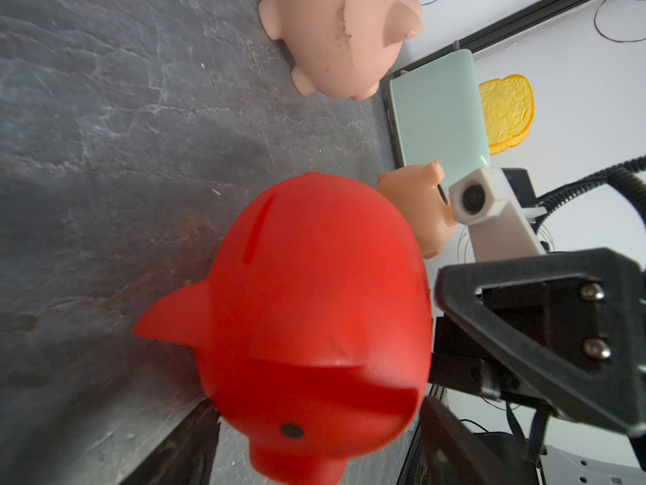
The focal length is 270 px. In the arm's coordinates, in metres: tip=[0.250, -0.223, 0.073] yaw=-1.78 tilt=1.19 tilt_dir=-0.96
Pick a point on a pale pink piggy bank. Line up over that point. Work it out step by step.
Pale pink piggy bank: pixel (343, 37)
Spot straight below the gripper: (318, 398)
Offset right in the image: about 0.054 m
Offset up in the image: about 0.219 m
Image right, in the arm's axes = (cos(yaw), sin(yaw)) = (cos(-1.78), sin(-1.78)) = (-0.208, -0.978)
Image up, in the arm's axes = (-sin(yaw), cos(yaw)) = (0.978, -0.208)
Move = offset right * image right + offset up * image up = 0.054 * (-0.208, -0.978) + 0.219 * (0.978, -0.208) = (0.203, -0.098) m
Target = tip + move = (0.250, -0.223) + (0.203, -0.098) = (0.453, -0.321) m
Distance to move = sqrt(0.203^2 + (-0.098)^2) = 0.225 m
Lined up to begin with (within 0.02 m)? 0.225 >= 0.02, so no
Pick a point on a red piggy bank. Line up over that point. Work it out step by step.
Red piggy bank: pixel (303, 322)
Spot straight below the gripper: (318, 398)
Offset right in the image: about -0.029 m
Offset up in the image: about 0.025 m
Image right, in the arm's axes = (cos(yaw), sin(yaw)) = (cos(-1.78), sin(-1.78)) = (-0.208, -0.978)
Image up, in the arm's axes = (-sin(yaw), cos(yaw)) = (0.978, -0.208)
Move = offset right * image right + offset up * image up = -0.029 * (-0.208, -0.978) + 0.025 * (0.978, -0.208) = (0.030, 0.023) m
Target = tip + move = (0.250, -0.223) + (0.030, 0.023) = (0.280, -0.200) m
Distance to move = sqrt(0.030^2 + 0.023^2) = 0.038 m
Lined up to begin with (within 0.02 m)? 0.038 >= 0.02, so no
